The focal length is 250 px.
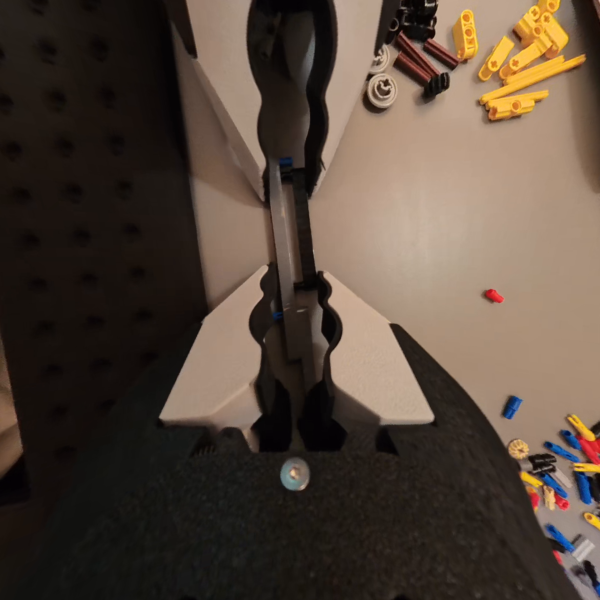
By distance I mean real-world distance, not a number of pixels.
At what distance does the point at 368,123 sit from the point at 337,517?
0.18 meters

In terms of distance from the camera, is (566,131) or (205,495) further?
(566,131)

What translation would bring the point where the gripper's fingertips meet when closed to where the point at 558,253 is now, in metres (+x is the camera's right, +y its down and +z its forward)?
(0.174, -0.016, 0.016)

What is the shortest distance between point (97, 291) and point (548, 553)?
0.568 feet

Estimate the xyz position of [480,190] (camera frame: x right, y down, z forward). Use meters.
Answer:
(0.116, -0.070, 0.162)

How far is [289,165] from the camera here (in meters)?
0.14

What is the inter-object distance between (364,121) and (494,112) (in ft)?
0.26

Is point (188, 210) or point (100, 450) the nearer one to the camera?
point (100, 450)

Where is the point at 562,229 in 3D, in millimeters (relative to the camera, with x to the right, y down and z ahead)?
(174, -47, 167)

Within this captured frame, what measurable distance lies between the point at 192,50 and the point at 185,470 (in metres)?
0.13

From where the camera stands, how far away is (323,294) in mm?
127

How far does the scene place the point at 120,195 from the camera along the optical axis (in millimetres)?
125

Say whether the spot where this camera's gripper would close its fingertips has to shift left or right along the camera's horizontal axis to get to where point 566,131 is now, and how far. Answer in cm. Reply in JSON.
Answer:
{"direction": "right", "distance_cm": 17.3}

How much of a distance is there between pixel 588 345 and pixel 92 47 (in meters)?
0.34

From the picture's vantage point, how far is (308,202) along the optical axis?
15.3 cm

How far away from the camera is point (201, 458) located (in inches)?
2.04

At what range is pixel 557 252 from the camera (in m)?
0.17

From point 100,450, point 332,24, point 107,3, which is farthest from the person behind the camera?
point 107,3

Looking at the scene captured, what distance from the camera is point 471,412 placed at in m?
0.06

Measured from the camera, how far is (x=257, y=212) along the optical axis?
0.15m

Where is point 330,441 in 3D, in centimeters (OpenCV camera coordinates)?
(2.0, 9.0, 16.1)

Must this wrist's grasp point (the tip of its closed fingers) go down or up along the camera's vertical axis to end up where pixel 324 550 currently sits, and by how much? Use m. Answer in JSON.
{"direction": "down", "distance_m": 0.055}

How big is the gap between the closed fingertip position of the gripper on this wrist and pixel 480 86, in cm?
16.4

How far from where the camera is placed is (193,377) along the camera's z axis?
7.4 cm

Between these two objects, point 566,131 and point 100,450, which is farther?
point 566,131

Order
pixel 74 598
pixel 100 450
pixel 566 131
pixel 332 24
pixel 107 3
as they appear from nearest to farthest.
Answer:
pixel 74 598 < pixel 100 450 < pixel 332 24 < pixel 107 3 < pixel 566 131

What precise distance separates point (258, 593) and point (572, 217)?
9.78 inches
